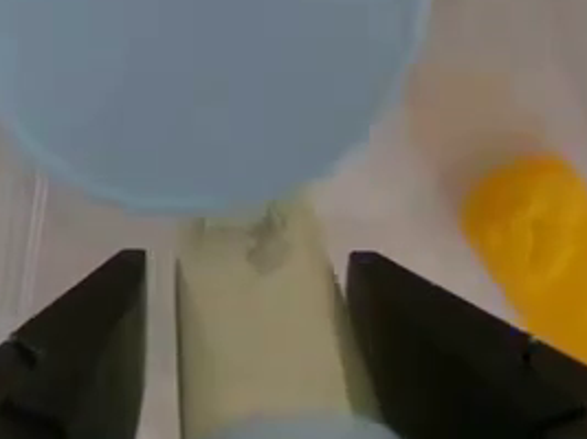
Could you estimate how far pixel (504, 49) is from the camera?
A. 81 millimeters B. 35 millimeters C. 123 millimeters D. 53 millimeters
C
200 millimeters: is pixel (511, 18) farther than that from the camera?
A. Yes B. No
B
Tell me which of pixel (570, 53) and pixel (97, 290) is more distant from the lens.
A. pixel (97, 290) B. pixel (570, 53)
B
Tell me the distance from the viewpoint to pixel (423, 429).
A. 26 millimeters B. 86 millimeters C. 57 millimeters D. 38 millimeters
B
How long would a straight line from pixel (423, 429) to pixel (504, 49) be?
A. 67 millimeters B. 34 millimeters
A
how far is it pixel (453, 49) to pixel (570, 53)
A. 42 millimeters B. 21 millimeters
B
Is the camera closer to pixel (453, 49) than to pixel (341, 319)?
A. No B. Yes
A
